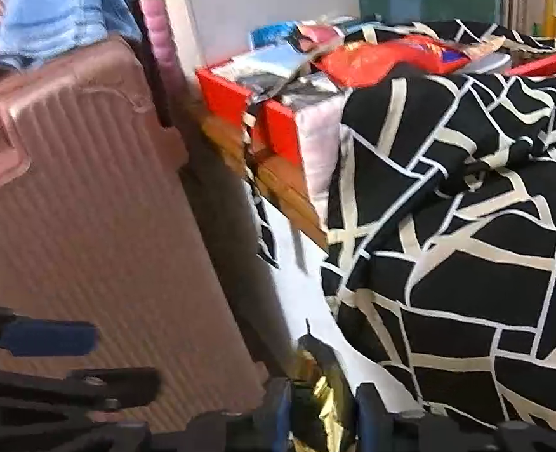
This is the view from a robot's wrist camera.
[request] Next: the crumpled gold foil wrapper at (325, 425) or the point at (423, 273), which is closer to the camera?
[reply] crumpled gold foil wrapper at (325, 425)
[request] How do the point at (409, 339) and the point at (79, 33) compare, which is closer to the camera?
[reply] point at (409, 339)
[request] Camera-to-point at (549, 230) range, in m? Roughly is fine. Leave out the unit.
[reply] 0.27
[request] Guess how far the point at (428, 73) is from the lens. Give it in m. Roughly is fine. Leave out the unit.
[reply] 0.33
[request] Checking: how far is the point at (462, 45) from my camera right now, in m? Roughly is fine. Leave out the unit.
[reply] 0.42
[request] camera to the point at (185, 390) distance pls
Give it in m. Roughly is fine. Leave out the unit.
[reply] 0.67
